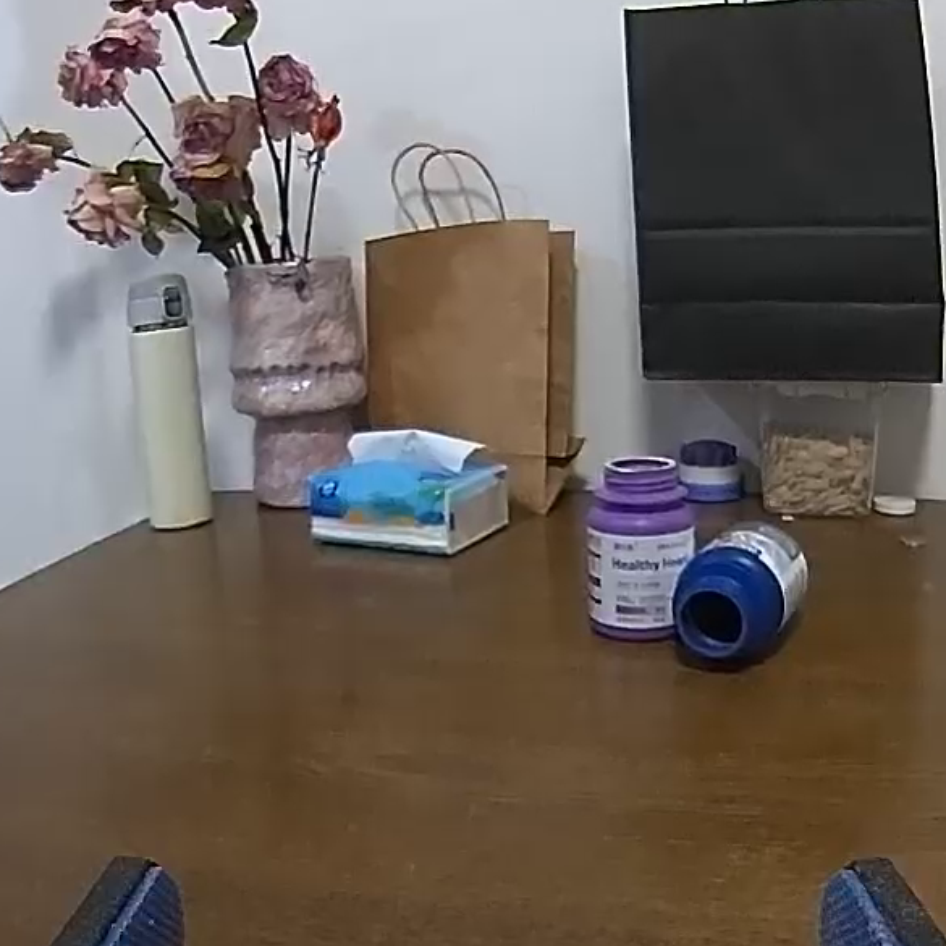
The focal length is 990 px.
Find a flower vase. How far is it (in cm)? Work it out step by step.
Pixel: (296, 342)
Opposite edges: (234, 386), (365, 380)
Span in the image = sqrt((365 - 234)**2 + (386 - 380)**2) = 131 px
Real span ~ 12.5 cm
Depth = focal length * real span / span in the image = 990 * 12.5 / 131 = 94.5 cm
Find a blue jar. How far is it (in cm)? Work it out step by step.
Pixel: (738, 597)
Opposite edges: (690, 561), (786, 624)
Span in the image = sqrt((786 - 690)**2 + (624 - 561)**2) = 115 px
Real span ~ 6.1 cm
Depth = focal length * real span / span in the image = 990 * 6.1 / 115 = 52.5 cm
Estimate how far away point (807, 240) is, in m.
0.72
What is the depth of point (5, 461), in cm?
116.1
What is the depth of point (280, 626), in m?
0.62
